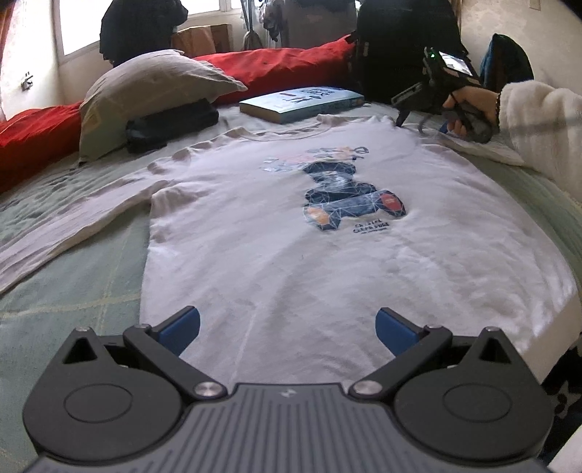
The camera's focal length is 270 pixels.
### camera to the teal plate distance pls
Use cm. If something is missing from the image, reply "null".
null

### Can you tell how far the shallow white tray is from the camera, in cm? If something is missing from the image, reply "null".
null

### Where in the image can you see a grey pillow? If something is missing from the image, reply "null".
[153, 87]

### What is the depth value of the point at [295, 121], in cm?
50.6

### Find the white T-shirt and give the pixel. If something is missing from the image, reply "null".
[255, 237]

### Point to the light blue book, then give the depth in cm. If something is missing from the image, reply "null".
[302, 104], 53.8 centimeters

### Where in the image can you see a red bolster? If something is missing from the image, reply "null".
[276, 69]

